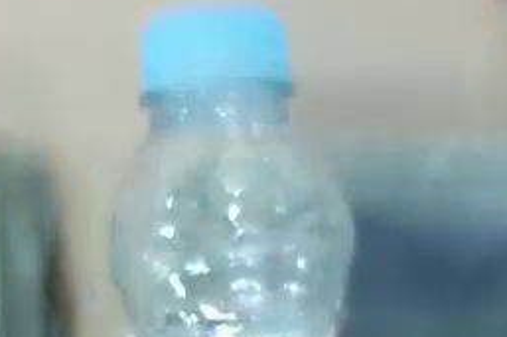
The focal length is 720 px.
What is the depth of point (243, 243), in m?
0.12
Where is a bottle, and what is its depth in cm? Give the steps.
Pixel: (231, 251)
Endpoints: (135, 336), (334, 336)
Span in pixels = 334 - 135 = 199 px
Physical span ≈ 3.5 cm
Distance = focal length * physical span / span in pixels = 720 * 3.5 / 199 = 12.7 cm
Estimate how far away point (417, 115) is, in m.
0.35
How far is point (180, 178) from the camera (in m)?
0.12
